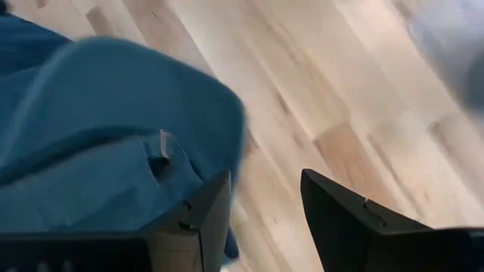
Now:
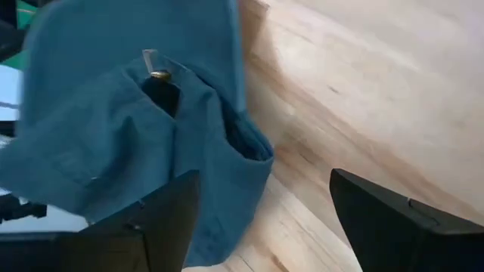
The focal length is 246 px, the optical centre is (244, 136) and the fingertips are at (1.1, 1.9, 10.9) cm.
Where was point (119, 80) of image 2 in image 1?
[138, 151]
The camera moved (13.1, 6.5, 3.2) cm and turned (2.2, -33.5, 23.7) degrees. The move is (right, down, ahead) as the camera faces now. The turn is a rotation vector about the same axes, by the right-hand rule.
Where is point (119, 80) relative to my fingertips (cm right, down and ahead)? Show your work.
Match in image 1: (138, 151)
Lens distortion: small
Corrected for the turn = (138, 151) rotated by (-2.2, 33.5, -23.7) degrees = (300, 169)
Parallax in x = 300 - 119 = 181 px
Pixels from centre = 300 - 244 = 56 px
Depth = (focal length × move right - pixels from centre × move ahead) / parallax = (246 × 13.1 - 56 × 3.2) / 181 = (3222.6 - 179.2) / 181 = 3043.4 / 181 = 16.8 cm
Right of the camera = (x - centre x) × depth / focal length = (119 - 244) × 16.8 / 246 = -8.5 cm
Down from the camera = (y - centre y) × depth / focal length = (80 - 136) × 16.8 / 246 = -3.8 cm
From the fingertips = (right, down, depth) - fingertips = (-8.5, -3.8, 16.8) - (1.1, 1.9, 10.9) = (-9.6, -5.7, 5.9) cm
If I closed now, would that point be between the fingertips? no
